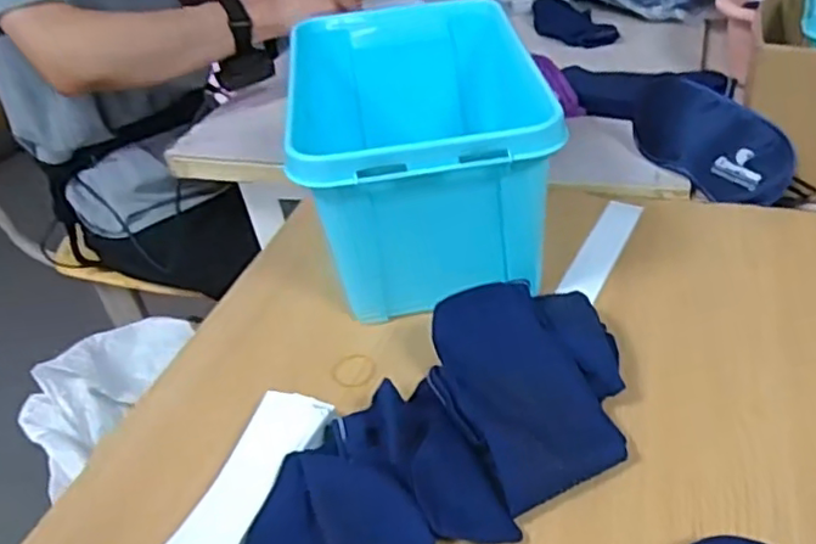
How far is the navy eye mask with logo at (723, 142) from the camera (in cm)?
69.5
